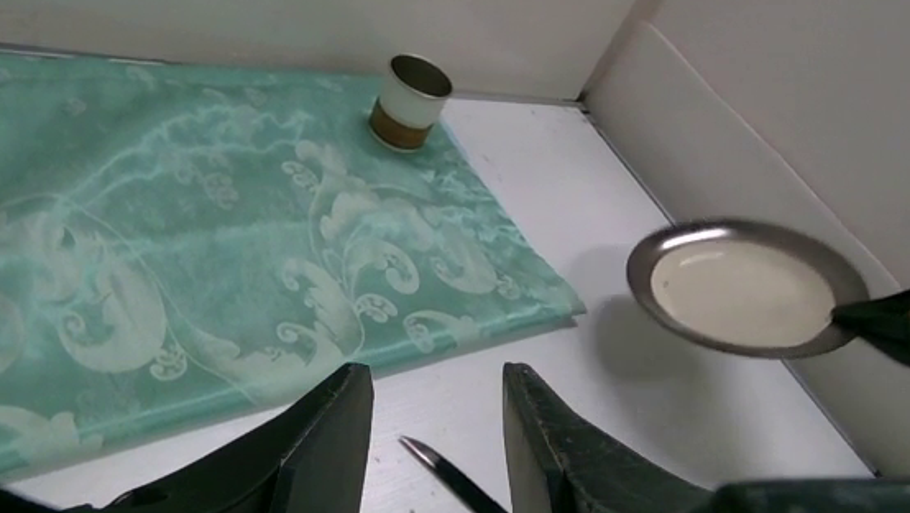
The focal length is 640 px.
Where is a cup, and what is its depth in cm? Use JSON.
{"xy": [414, 89], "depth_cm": 71.0}
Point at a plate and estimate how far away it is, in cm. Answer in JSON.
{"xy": [743, 286], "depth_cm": 65.2}
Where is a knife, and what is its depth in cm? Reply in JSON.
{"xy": [480, 503], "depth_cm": 49.4}
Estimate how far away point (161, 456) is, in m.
0.415
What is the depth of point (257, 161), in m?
0.611
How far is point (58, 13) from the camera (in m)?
0.581
